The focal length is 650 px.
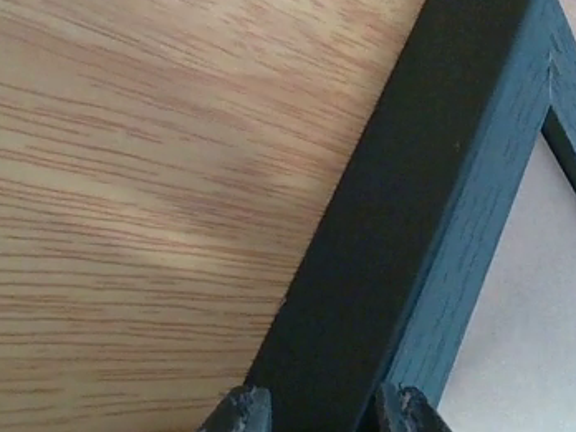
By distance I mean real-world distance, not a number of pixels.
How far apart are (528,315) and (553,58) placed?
61 mm

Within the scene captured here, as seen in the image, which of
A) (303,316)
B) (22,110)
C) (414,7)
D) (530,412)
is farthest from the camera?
(530,412)

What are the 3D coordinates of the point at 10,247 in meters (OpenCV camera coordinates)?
(-0.034, 0.004, 0.080)

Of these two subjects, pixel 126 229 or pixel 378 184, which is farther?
pixel 378 184

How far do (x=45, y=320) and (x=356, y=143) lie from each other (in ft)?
0.211

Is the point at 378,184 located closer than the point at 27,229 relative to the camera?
No

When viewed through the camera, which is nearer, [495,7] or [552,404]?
[495,7]

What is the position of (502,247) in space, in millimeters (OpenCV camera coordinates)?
(46, 7, 138)

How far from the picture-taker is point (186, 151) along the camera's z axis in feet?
0.317

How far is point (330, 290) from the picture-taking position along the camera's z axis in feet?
0.357

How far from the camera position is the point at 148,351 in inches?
3.79

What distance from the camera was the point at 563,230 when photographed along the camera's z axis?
15.8 cm

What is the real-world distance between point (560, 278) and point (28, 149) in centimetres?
13.1

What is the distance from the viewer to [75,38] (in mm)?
83

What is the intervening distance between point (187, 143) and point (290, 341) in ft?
0.121

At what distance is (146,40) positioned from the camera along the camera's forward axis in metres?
0.090

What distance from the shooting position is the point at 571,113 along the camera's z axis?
5.38 inches

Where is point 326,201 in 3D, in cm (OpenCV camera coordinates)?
(0.7, -0.3, 11.9)

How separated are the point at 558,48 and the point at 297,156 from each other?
0.195ft

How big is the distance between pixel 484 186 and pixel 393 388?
0.132ft

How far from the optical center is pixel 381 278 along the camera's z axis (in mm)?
104

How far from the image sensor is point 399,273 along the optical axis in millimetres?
103

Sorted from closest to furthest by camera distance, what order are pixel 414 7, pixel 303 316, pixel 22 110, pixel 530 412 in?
pixel 22 110 < pixel 303 316 < pixel 414 7 < pixel 530 412
